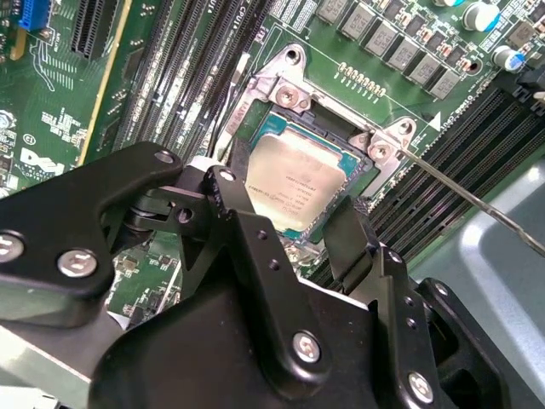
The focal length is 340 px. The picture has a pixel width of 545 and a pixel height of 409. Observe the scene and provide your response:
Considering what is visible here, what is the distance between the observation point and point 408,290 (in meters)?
0.100

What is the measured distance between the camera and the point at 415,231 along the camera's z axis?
0.172 metres

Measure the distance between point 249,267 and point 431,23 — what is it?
109 mm

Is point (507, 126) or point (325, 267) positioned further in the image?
point (325, 267)

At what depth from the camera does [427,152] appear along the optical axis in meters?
0.149

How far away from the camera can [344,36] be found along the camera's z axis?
4.81 inches

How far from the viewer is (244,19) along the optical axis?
0.391 feet

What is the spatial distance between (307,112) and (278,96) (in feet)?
0.053

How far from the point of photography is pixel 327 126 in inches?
5.61

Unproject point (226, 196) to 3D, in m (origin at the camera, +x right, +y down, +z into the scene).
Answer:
(-0.013, -0.002, 0.100)

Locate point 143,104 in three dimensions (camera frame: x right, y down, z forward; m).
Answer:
(-0.052, -0.040, 0.136)

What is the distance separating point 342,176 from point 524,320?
0.092 meters

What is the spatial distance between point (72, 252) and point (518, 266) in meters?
0.167

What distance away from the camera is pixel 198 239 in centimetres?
10.7

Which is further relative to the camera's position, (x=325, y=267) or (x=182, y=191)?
(x=325, y=267)

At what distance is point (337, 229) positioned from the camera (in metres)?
0.149

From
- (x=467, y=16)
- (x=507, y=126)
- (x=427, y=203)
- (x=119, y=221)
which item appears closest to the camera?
(x=119, y=221)

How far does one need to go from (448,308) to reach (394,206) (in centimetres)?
6.7

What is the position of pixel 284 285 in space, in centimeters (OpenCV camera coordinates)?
(0.3, 1.8, 7.3)

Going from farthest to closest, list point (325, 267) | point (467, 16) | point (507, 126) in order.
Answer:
point (325, 267)
point (507, 126)
point (467, 16)

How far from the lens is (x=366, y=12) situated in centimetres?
11.1

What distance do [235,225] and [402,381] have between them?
0.050m

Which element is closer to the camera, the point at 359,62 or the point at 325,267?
the point at 359,62
